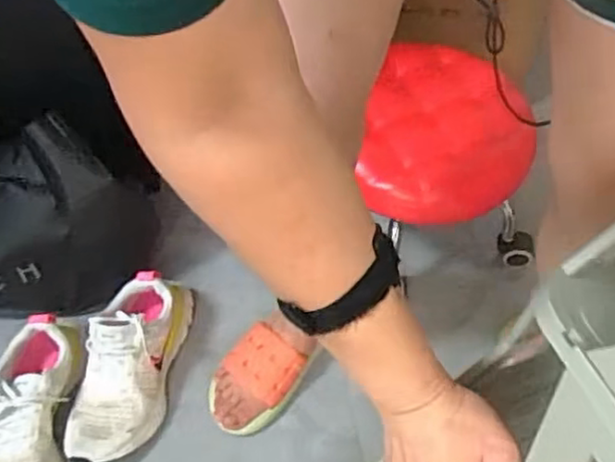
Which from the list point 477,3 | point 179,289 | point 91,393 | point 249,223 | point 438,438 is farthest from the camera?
point 179,289

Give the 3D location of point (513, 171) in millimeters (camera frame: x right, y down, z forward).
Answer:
(290, -83, 900)

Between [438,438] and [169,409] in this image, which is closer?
[438,438]

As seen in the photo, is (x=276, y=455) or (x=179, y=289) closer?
(x=276, y=455)

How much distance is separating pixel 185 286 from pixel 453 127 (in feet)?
1.492

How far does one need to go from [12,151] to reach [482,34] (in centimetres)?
61.3

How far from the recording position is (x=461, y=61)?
0.977 m

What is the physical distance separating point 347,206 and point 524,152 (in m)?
0.621

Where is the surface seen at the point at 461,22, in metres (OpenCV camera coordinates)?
(0.195, -0.261, 0.812)

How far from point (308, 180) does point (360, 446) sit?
25.58 inches

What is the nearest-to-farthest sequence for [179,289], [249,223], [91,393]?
[249,223] < [91,393] < [179,289]

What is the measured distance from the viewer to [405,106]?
0.927 m

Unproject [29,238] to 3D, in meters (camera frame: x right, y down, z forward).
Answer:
(-0.355, 0.009, 0.950)

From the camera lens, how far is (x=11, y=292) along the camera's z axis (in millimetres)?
973

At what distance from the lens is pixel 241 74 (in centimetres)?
30.3

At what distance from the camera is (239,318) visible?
102.0cm

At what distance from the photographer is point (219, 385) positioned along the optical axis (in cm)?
92.6

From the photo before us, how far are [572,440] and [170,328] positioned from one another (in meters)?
0.681

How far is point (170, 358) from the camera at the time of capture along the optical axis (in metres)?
0.956

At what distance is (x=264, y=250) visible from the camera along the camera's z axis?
0.335 metres

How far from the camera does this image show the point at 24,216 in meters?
0.940

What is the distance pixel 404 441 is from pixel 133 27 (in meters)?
0.290
